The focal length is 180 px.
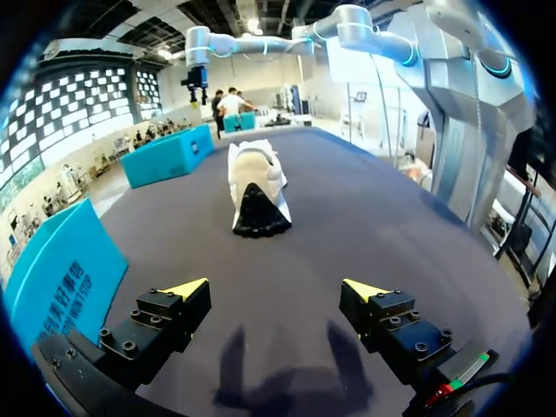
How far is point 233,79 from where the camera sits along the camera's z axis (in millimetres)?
5191

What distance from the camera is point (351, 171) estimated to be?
0.443m

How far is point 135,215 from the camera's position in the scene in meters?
0.387

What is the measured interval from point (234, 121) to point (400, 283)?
1.763m

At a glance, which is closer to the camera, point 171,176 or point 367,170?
point 367,170

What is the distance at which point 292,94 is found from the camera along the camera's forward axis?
14.524 feet

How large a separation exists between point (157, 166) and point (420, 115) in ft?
11.431

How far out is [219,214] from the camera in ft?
1.121

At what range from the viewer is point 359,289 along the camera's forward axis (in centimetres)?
8.8

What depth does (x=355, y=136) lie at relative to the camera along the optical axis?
3.487 meters

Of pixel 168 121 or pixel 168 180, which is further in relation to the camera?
pixel 168 121

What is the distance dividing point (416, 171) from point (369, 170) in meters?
1.993

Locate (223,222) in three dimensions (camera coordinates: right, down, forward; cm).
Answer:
(-9.3, 1.8, 31.5)

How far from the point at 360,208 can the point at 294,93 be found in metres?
5.291

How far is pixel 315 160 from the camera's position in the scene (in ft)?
1.772

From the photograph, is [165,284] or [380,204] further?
[380,204]

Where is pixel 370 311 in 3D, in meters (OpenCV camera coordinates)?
(0.044, 0.046, 0.068)

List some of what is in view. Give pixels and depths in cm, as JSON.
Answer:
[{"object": "shoe", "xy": [254, 187], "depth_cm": 23.7}]
